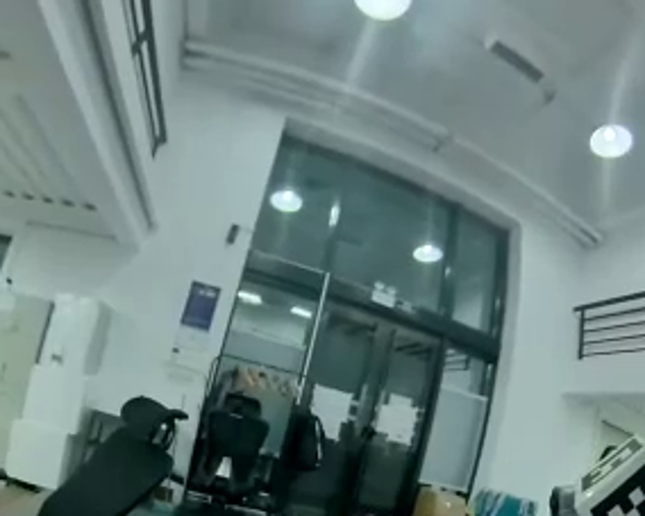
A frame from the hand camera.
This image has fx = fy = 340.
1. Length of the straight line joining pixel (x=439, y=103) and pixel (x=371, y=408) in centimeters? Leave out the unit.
368
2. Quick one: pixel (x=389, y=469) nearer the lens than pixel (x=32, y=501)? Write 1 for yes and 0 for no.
0
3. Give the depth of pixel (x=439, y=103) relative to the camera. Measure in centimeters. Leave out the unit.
438
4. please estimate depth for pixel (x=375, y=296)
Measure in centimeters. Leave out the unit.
411
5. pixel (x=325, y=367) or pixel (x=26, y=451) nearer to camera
pixel (x=26, y=451)
